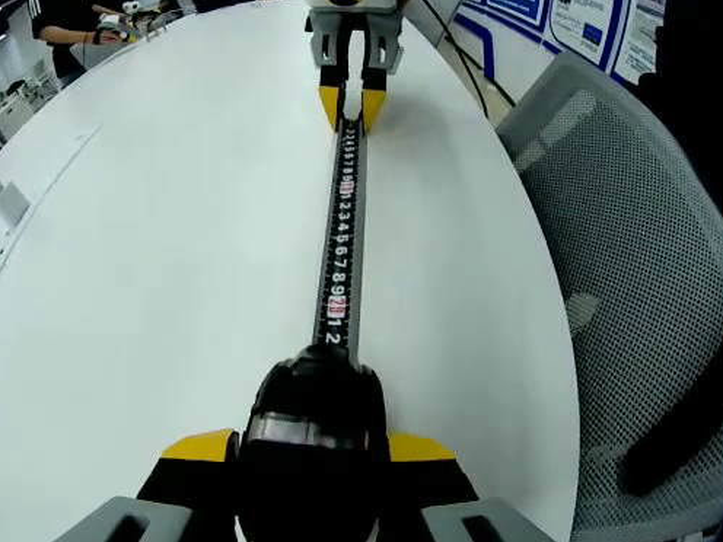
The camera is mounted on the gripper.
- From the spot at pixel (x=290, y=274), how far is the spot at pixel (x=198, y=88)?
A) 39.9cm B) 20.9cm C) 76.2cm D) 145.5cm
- A
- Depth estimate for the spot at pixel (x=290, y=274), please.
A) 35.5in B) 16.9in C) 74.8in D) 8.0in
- D
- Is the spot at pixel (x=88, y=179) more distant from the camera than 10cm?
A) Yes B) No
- A
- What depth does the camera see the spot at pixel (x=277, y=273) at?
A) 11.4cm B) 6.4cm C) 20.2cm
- C
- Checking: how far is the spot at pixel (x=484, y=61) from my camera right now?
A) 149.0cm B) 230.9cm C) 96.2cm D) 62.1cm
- B
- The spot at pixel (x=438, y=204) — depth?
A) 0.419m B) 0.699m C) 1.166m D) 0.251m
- D
